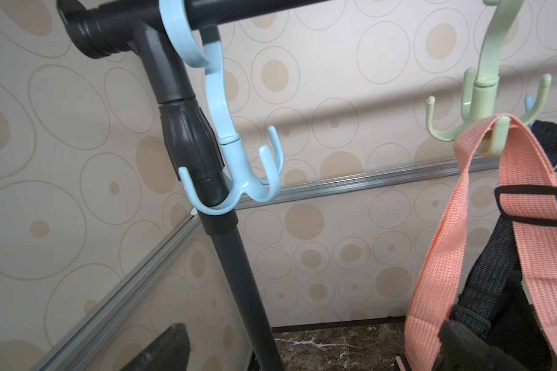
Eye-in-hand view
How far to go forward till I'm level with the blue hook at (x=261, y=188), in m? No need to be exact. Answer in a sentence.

The along-axis distance from the fingertips to the blue hook at (x=261, y=188) works out to 0.09 m.

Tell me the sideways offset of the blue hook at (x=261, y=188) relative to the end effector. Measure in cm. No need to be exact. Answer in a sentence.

To be in line with the blue hook at (x=261, y=188), the fingertips should slide 4 cm left.

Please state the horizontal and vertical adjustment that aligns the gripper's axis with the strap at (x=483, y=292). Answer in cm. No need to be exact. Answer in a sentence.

The sideways and vertical offset from the gripper's axis to the strap at (x=483, y=292) is 15 cm right and 9 cm down.

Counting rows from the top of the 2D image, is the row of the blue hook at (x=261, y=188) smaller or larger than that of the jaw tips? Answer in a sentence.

The row number is smaller for the blue hook at (x=261, y=188).

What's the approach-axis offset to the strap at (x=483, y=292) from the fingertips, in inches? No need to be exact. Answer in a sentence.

Along the gripper's pointing direction, the strap at (x=483, y=292) lies ahead of the fingertips by 4 in.

